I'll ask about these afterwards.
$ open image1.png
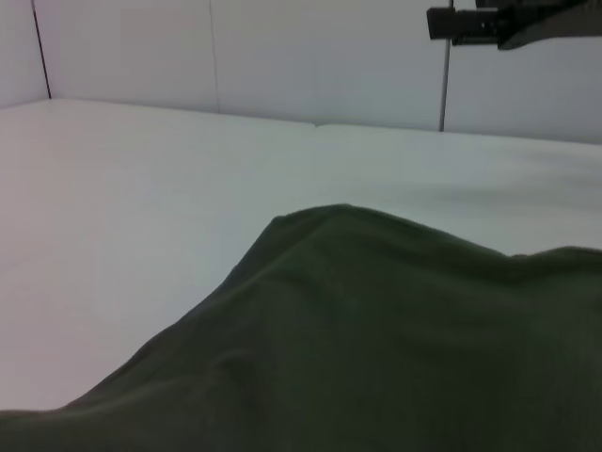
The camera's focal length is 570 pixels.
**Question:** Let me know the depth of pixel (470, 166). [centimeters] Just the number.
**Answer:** 64.4

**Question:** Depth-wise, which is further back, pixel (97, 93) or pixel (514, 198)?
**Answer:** pixel (97, 93)

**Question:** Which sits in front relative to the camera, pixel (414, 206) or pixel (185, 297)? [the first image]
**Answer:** pixel (185, 297)

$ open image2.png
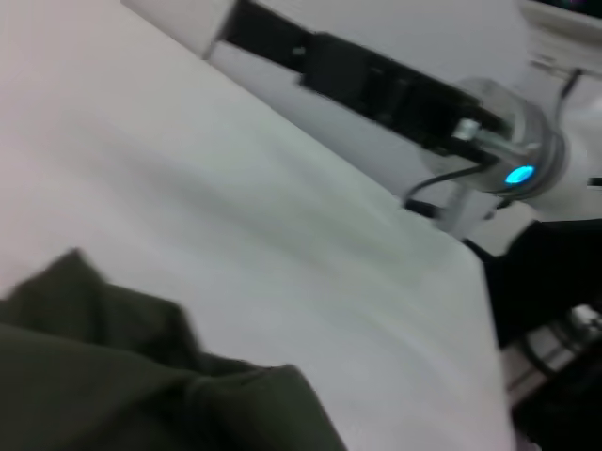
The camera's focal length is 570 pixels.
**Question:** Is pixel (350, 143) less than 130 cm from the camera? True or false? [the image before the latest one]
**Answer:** True.

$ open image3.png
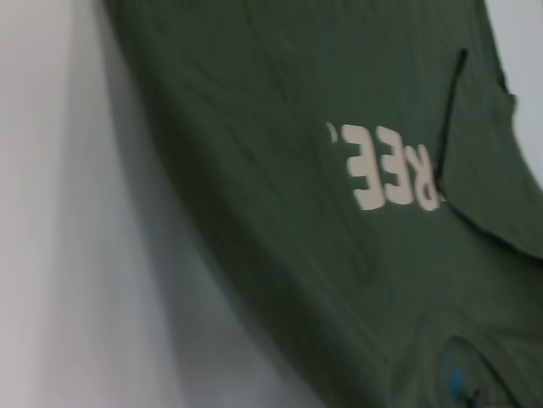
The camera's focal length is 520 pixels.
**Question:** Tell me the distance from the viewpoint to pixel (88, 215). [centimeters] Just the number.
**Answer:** 18.9

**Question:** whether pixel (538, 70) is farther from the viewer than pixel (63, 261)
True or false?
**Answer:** True.

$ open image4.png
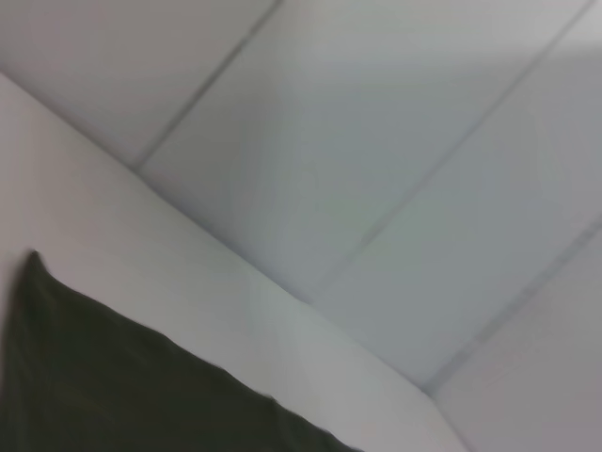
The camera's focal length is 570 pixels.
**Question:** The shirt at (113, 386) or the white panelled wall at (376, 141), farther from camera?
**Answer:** white panelled wall

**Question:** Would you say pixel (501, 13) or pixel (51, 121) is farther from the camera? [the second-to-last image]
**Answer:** pixel (501, 13)

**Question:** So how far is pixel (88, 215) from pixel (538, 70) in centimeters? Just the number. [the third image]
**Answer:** 71.1

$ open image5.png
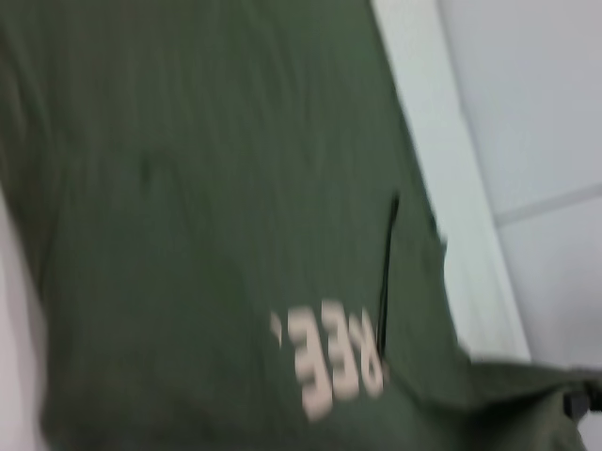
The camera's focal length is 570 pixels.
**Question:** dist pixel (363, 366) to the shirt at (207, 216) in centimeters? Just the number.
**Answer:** 16.6

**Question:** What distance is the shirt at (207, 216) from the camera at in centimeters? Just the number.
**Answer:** 29.1

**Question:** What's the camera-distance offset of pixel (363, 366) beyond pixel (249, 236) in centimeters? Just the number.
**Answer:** 7.1

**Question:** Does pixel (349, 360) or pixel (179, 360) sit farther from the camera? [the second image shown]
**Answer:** pixel (349, 360)

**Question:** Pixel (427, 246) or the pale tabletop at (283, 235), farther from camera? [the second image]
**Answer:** pixel (427, 246)

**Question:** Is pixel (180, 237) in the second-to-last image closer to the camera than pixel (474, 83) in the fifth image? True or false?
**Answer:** True.

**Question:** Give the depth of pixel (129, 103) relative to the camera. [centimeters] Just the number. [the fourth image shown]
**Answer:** 83.2

